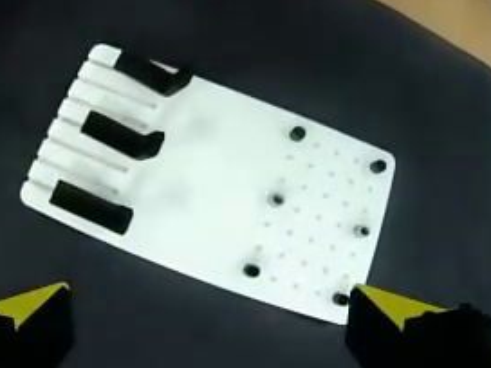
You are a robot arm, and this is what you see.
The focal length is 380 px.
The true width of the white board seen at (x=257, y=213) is 15.6 centimeters.
